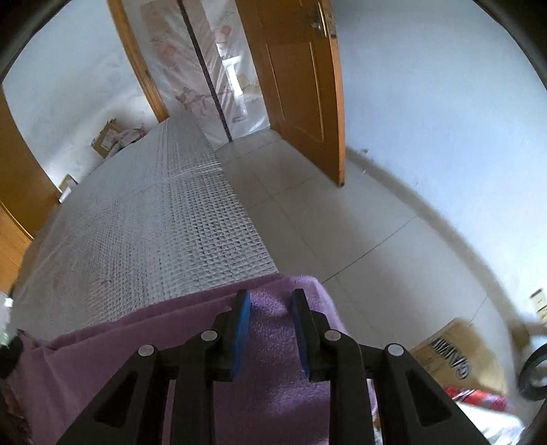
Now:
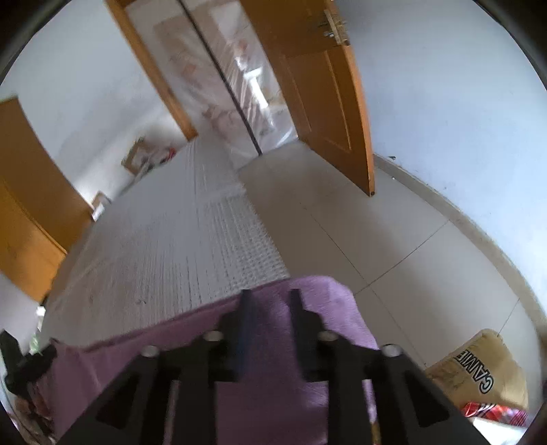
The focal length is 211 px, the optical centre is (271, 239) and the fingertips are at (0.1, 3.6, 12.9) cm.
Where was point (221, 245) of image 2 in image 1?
[196, 223]
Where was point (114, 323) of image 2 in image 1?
[80, 304]
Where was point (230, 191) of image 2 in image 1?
[206, 169]
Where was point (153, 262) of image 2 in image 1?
[120, 240]
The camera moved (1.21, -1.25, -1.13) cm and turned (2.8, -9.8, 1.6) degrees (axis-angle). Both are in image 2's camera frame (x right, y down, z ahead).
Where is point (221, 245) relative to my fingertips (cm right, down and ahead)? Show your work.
Same point in image 1: (196, 223)
Lens distortion: too large to triangulate
Estimated depth ≈ 19.8 cm
Right of the camera ≈ -4.8 cm
Down from the camera ≈ 0.7 cm
Offset = (right, down, depth) − fingertips = (-4.8, 0.7, 19.8) − (0.1, 3.6, 12.9) = (-4.9, -2.9, 6.9) cm
Between the fingers? no
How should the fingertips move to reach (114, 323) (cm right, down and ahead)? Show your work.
Same point in image 1: (80, 304)
Lens distortion: too large to triangulate
Estimated depth ≈ 18.5 cm
Right of the camera ≈ -18.9 cm
Down from the camera ≈ 10.1 cm
Offset = (right, down, depth) − fingertips = (-18.9, 10.1, 18.5) − (0.1, 3.6, 12.9) = (-19.0, 6.5, 5.6) cm
Between the fingers? no
